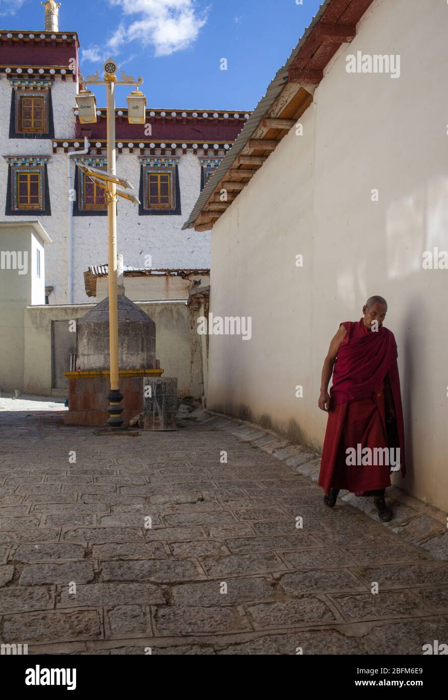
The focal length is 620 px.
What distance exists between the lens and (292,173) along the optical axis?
7418mm

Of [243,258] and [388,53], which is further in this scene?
[243,258]

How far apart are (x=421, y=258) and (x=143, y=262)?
22449 mm

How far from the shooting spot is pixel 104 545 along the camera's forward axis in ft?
11.8

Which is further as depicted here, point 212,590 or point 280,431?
point 280,431

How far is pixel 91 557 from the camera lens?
338 centimetres

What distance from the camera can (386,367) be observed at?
4156mm

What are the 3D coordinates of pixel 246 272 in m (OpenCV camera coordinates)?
(0.36, -1.26, 10.02)

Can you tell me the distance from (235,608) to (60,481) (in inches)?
115

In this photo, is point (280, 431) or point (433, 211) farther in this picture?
point (280, 431)

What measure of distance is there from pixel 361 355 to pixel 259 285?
499cm

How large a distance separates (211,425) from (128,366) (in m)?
1.91

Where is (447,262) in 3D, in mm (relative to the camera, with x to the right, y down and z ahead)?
(1364, -537, 3775)

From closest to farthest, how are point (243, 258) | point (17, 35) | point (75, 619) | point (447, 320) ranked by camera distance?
point (75, 619), point (447, 320), point (243, 258), point (17, 35)

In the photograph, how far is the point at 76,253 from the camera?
24938mm

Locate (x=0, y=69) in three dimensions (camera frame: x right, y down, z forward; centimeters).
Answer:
(-899, -1127, 2484)

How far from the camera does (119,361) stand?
37.4 ft

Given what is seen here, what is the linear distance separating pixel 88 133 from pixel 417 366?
2376cm

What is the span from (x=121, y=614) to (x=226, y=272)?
371 inches

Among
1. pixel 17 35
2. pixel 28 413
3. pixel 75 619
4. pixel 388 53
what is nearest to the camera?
pixel 75 619

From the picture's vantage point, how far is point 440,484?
3.85 meters

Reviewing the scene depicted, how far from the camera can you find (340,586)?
3.00 m

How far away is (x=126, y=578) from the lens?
307cm
